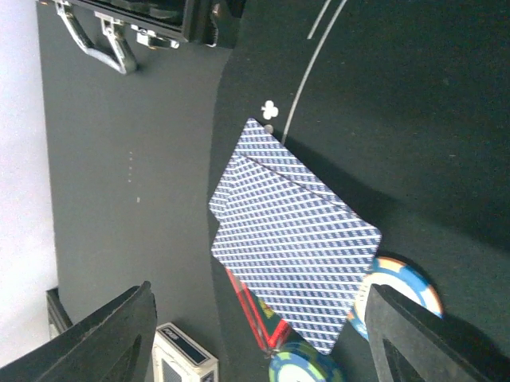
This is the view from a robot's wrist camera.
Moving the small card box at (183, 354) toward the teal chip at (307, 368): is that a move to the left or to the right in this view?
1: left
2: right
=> 2: right
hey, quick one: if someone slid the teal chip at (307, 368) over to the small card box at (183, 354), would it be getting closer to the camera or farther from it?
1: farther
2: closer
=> 1: farther
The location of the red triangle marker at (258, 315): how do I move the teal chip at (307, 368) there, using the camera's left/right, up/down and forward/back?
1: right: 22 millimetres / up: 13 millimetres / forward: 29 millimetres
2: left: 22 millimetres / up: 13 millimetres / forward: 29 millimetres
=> 2: left: 22 millimetres / up: 13 millimetres / forward: 29 millimetres
